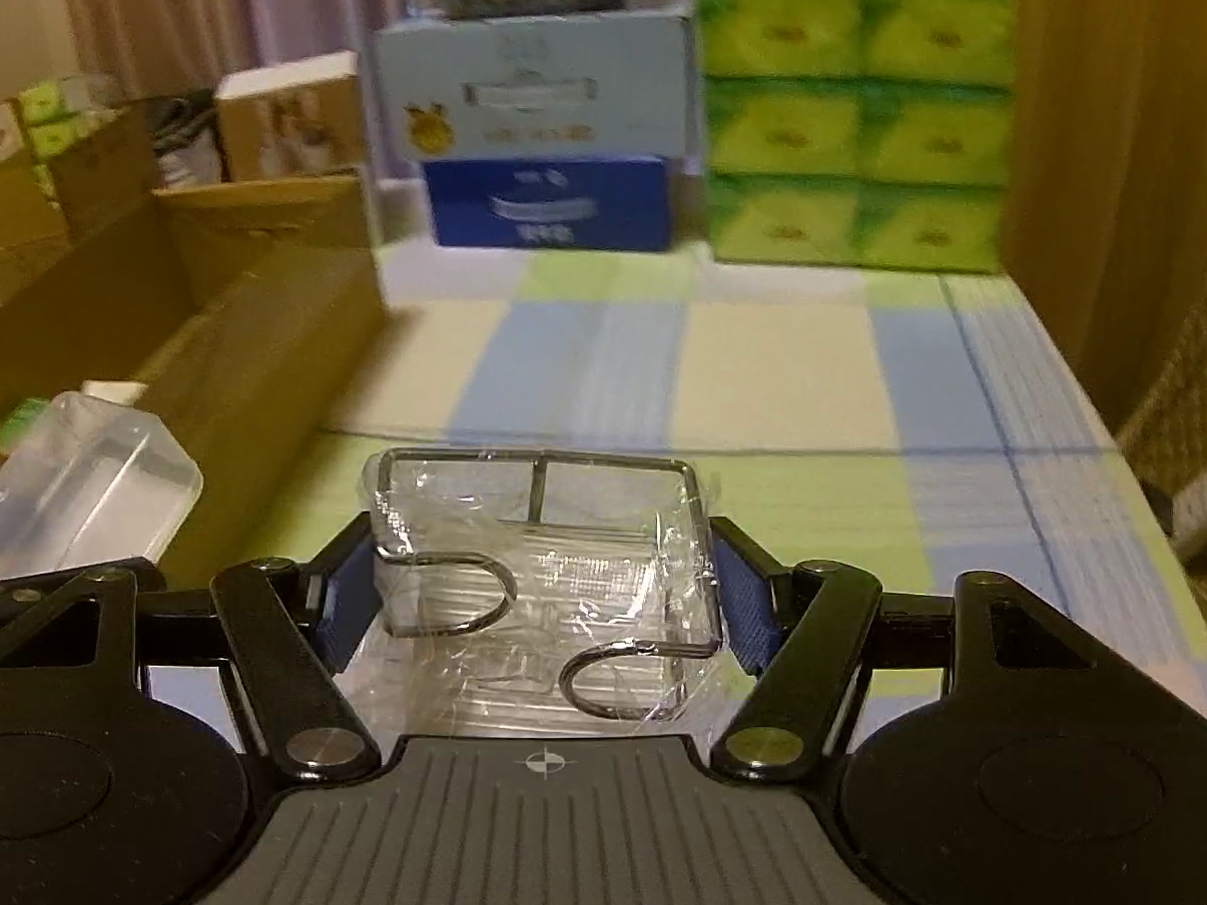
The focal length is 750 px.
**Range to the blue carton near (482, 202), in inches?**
That's 26.9 inches.

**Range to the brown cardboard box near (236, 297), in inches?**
That's 15.6 inches.

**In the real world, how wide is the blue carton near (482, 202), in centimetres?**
roughly 8.2 centimetres

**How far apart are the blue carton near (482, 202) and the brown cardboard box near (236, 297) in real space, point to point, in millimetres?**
Close to 327 millimetres.

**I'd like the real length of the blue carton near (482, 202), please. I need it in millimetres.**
Probably 222 millimetres.

